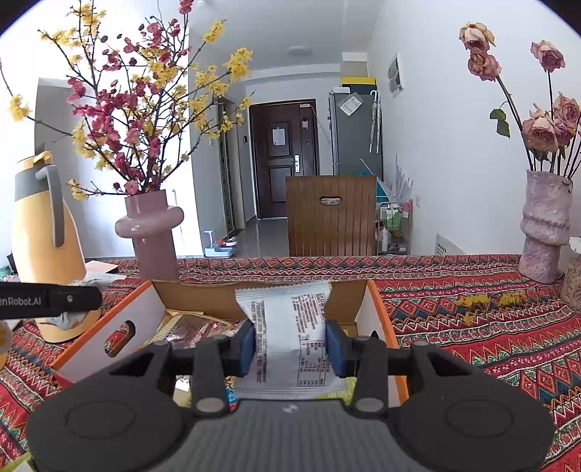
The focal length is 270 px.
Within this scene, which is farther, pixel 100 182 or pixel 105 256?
pixel 105 256

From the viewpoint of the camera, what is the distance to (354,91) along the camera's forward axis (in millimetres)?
2525

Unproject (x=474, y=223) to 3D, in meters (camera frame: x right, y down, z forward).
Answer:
(0.787, -0.168, 0.958)

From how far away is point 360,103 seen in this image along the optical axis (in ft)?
8.265

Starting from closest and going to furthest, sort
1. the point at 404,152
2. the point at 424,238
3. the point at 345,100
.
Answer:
the point at 424,238, the point at 404,152, the point at 345,100

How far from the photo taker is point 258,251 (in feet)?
10.350

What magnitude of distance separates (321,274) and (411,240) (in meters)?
1.569

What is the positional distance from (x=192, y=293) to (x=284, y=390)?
0.954 feet

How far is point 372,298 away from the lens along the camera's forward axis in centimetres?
30.3

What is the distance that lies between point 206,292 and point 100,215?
3.297 metres

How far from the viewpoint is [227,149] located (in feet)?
11.714

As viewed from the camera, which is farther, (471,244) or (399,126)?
(399,126)

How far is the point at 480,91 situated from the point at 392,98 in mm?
1492

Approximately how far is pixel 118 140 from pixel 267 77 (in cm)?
441.2

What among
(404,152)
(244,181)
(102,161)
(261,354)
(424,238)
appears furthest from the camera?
(244,181)

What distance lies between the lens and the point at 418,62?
1.218 m

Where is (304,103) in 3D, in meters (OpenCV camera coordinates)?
(0.236, -2.696, 4.028)

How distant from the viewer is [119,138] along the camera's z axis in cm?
32.8

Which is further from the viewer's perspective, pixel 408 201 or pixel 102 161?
pixel 408 201

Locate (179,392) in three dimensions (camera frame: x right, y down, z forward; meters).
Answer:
(-0.106, 0.124, 0.221)

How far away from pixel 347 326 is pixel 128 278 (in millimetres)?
524

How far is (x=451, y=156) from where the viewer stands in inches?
43.75

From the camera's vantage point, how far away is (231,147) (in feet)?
12.057
